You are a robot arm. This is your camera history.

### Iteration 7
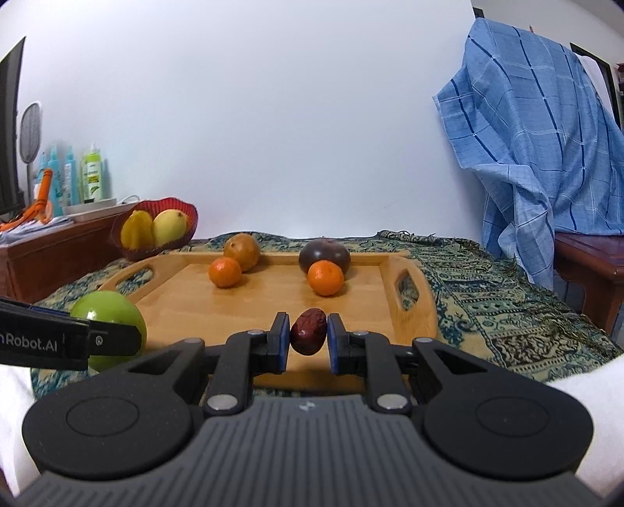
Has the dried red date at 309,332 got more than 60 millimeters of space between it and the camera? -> Yes.
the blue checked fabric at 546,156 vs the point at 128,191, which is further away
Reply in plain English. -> Probably the point at 128,191.
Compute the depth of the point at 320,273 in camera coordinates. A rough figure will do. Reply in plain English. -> 315 millimeters or so.
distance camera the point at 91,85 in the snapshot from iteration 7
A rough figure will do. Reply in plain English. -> Around 737 millimeters.

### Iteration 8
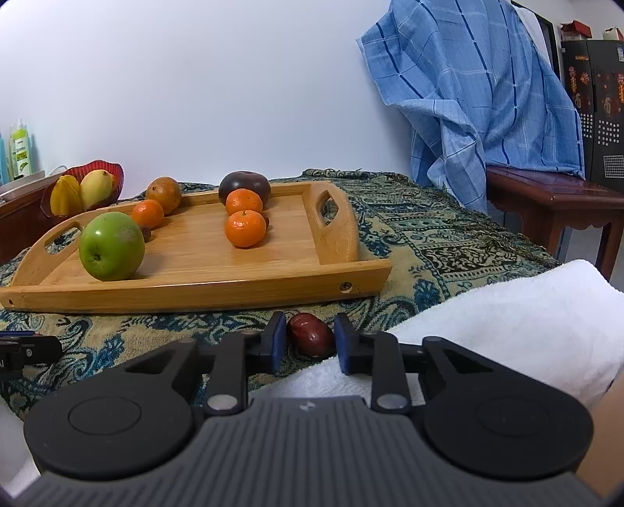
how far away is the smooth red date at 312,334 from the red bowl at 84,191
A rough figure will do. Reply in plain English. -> Looks like 582 millimeters.
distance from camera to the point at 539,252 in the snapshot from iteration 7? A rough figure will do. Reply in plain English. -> About 458 millimeters.
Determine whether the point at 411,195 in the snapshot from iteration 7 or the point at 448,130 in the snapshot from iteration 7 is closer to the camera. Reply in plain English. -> The point at 448,130 in the snapshot from iteration 7 is nearer.
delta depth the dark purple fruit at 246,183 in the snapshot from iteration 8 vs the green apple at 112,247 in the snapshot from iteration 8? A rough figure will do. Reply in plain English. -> Looks like 152 millimeters.
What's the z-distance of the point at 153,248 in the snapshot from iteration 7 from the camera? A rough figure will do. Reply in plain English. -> The depth is 558 millimeters.
